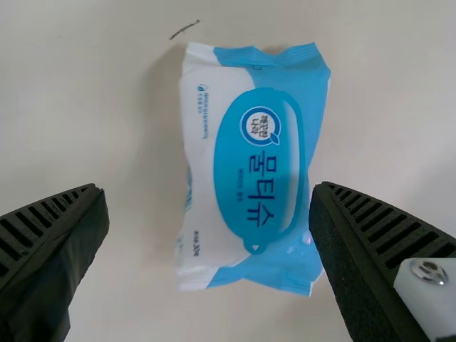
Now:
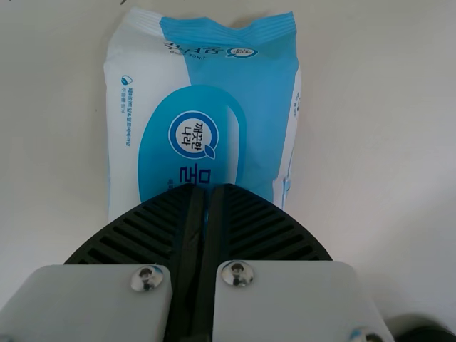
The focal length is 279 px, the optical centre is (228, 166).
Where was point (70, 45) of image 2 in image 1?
[127, 70]
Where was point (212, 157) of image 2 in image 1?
[277, 143]
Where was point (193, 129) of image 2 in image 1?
[260, 120]
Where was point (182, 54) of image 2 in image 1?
[244, 68]
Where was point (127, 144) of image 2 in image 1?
[205, 137]
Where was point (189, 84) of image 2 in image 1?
[254, 87]
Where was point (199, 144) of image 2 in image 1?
[265, 132]
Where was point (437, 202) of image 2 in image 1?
[420, 178]
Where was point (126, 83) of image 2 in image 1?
[202, 89]
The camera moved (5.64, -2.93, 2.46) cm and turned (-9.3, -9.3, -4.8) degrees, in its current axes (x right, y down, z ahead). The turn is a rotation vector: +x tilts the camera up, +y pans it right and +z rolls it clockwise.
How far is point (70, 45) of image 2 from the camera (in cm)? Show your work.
Match in image 1: (127, 70)
Lens distortion: small
With the camera's turn undone = (127, 70) rotated by (9.3, 9.3, 4.8) degrees = (181, 15)
Shift in x = 181 - 70 = 111 px
Pixels from centre = 181 - 228 = -47 px
Depth = (focal length × move right - pixels from centre × move ahead) / shift = (279 × 5.64 - (-47) × 2.46) / 111 = (1573.56 - (-115.62)) / 111 = 1689.18 / 111 = 15.2 cm
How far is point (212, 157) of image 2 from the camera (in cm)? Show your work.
Match in image 1: (277, 143)
Lens distortion: small
With the camera's turn undone = (277, 143) rotated by (9.3, 9.3, 4.8) degrees = (331, 101)
Shift in x = 331 - 212 = 119 px
Pixels from centre = 331 - 228 = 103 px
Depth = (focal length × move right - pixels from centre × move ahead) / shift = (279 × 5.64 - 103 × 2.46) / 119 = (1573.56 - 253.38) / 119 = 1320.18 / 119 = 11.1 cm
